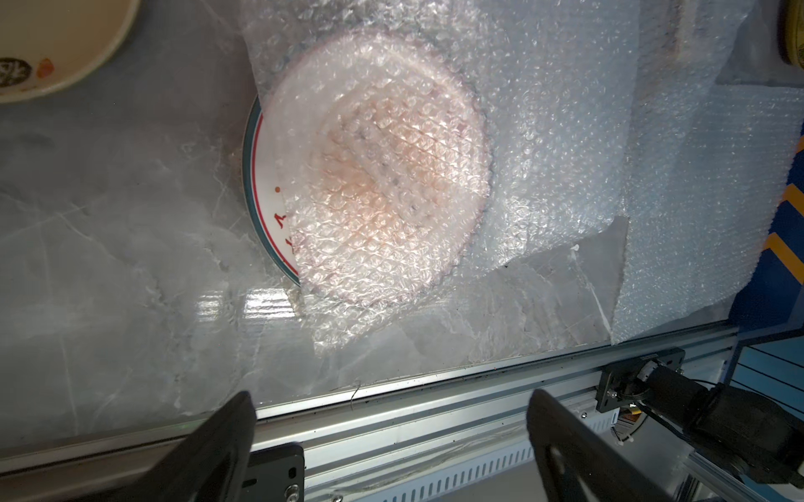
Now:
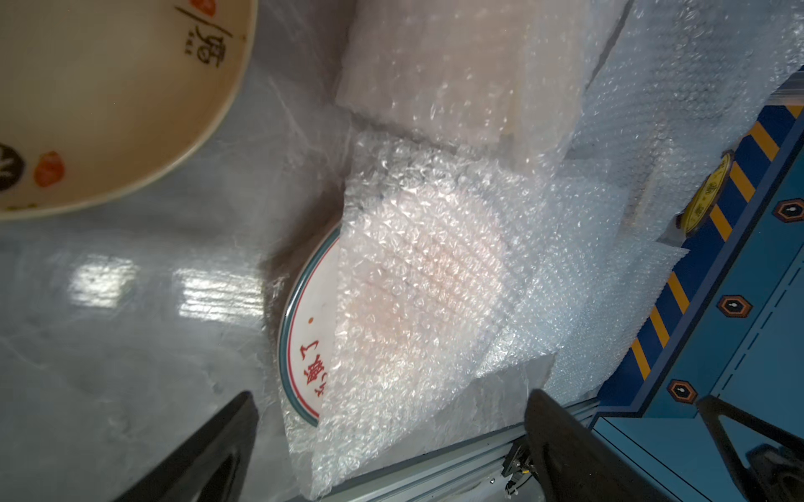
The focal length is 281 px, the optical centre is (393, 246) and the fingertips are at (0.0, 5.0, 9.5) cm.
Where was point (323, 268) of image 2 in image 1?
[264, 140]
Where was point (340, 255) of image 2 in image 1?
[272, 125]
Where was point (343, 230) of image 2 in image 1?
[262, 98]
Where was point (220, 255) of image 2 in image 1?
[189, 141]
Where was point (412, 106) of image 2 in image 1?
out of view
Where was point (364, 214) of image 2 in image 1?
[277, 79]
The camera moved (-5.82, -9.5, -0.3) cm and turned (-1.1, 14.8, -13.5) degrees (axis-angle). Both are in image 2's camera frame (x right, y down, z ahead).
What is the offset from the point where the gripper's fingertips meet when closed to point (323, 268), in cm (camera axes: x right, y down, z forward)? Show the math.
Match in image 1: (264, 140)
Lens distortion: small
With the camera's turn undone = (264, 140) rotated by (1.1, -14.8, 13.5) degrees = (197, 75)
Parallax in y = 75 - 268 = -193 px
Pixels from centre = 75 - 246 = -171 px
Depth = (focal length * move down - pixels from centre * move ahead) / parallax = (281 * (-9.5) - (-171) * (-0.3)) / (-193) = (-2669.5 - 51.3) / (-193) = -2720.8 / (-193) = 14.1 cm
Right of the camera = (x - centre x) * depth / focal length = (323 - 393) * 14.1 / 281 = -3.5 cm
Down from the camera = (y - centre y) * depth / focal length = (268 - 246) * 14.1 / 281 = 1.1 cm
Offset = (right, down, depth) - fingertips = (-3.5, 1.1, 14.1) - (0.0, 5.0, 9.5) = (-3.5, -3.9, 4.6) cm
Between the fingers? no
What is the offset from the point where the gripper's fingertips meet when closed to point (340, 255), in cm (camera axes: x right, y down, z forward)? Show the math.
Match in image 1: (272, 125)
Lens distortion: small
With the camera's turn undone = (272, 125) rotated by (1.1, -14.8, 13.5) degrees = (212, 61)
Parallax in y = 61 - 255 = -194 px
Pixels from centre = 61 - 246 = -185 px
Depth = (focal length * move down - pixels from centre * move ahead) / parallax = (281 * (-9.5) - (-185) * (-0.3)) / (-194) = (-2669.5 - 55.5) / (-194) = -2725 / (-194) = 14.0 cm
Right of the camera = (x - centre x) * depth / focal length = (340 - 393) * 14.0 / 281 = -2.6 cm
Down from the camera = (y - centre y) * depth / focal length = (255 - 246) * 14.0 / 281 = 0.4 cm
Offset = (right, down, depth) - fingertips = (-2.6, 0.4, 14.0) - (0.0, 5.0, 9.5) = (-2.6, -4.6, 4.5) cm
Between the fingers? no
